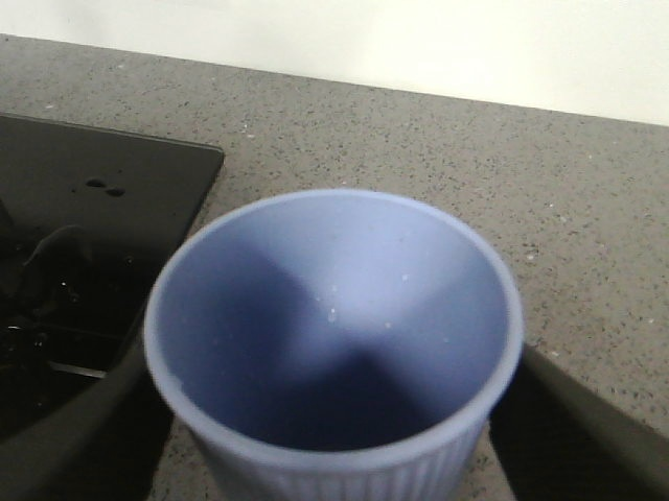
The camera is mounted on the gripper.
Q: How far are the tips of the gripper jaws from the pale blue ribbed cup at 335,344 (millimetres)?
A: 31
